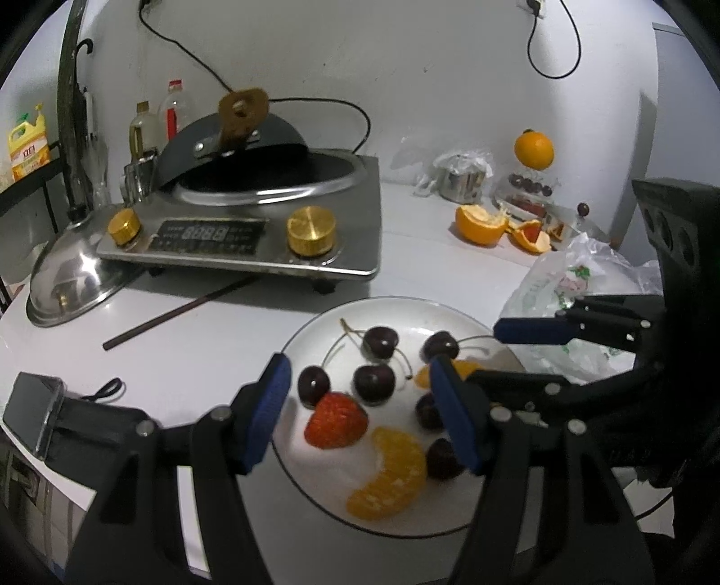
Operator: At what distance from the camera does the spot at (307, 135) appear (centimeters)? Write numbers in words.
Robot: Fifty-six centimetres.
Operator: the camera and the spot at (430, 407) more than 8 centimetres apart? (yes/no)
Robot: Yes.
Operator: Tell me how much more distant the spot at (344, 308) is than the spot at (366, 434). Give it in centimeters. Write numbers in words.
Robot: Six centimetres.
